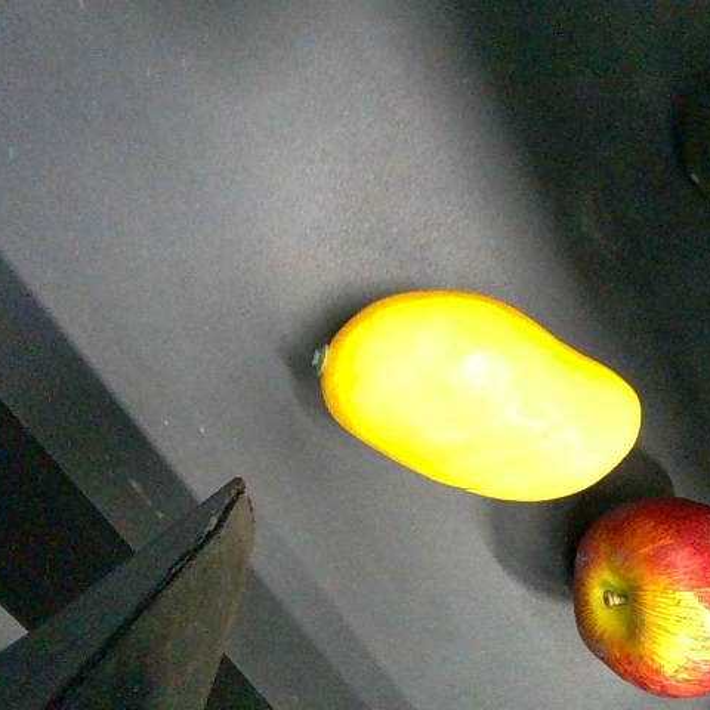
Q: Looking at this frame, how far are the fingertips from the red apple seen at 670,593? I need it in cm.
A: The red apple seen at 670,593 lies roughly 13.1 centimeters from the fingertips.
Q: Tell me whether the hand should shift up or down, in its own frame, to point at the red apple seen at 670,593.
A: In the end effector's frame, pointing straight at the red apple seen at 670,593 requires the gripper to move down.
